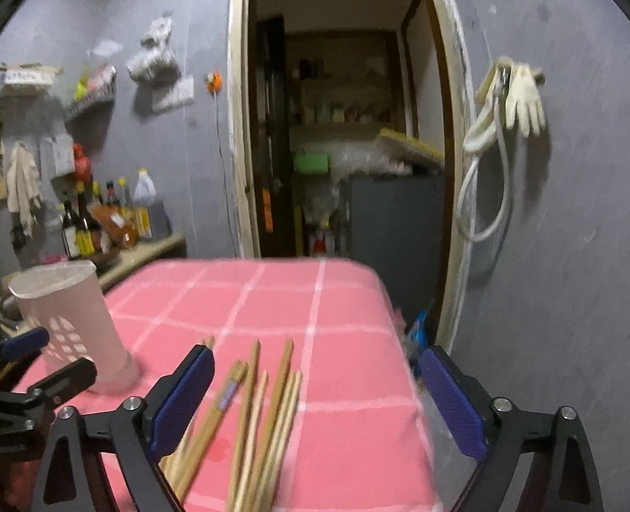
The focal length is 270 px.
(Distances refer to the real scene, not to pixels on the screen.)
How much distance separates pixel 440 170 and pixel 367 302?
3.427 feet

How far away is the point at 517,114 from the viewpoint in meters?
0.42

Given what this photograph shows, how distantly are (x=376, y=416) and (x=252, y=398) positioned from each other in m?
0.11

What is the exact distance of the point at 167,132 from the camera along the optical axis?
2.442ft

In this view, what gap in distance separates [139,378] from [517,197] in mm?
915

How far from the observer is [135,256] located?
0.66 meters

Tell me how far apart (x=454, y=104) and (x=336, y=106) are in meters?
1.36

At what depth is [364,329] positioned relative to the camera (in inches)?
11.64

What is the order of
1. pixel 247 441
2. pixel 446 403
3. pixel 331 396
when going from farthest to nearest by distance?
pixel 331 396
pixel 247 441
pixel 446 403

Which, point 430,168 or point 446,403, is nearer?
point 446,403

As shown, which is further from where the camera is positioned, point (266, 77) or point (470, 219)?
point (266, 77)

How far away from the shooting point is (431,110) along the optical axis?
1.28 m

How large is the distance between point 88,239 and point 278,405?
89.4 cm

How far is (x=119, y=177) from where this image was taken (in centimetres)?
80.2

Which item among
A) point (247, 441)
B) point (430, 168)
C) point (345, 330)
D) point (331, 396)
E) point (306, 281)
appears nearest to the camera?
point (247, 441)

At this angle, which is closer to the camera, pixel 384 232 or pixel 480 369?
pixel 480 369

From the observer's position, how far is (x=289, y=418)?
0.611 feet

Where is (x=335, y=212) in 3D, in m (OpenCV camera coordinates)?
(0.138, -0.287, 1.764)

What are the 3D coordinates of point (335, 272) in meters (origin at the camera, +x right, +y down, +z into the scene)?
(0.033, 0.028, 0.442)

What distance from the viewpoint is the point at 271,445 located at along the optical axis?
0.16 m

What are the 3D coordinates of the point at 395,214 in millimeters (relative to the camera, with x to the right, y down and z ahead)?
(359, -188, 1146)

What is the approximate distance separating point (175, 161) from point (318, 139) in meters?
1.39

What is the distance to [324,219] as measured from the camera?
2048 mm
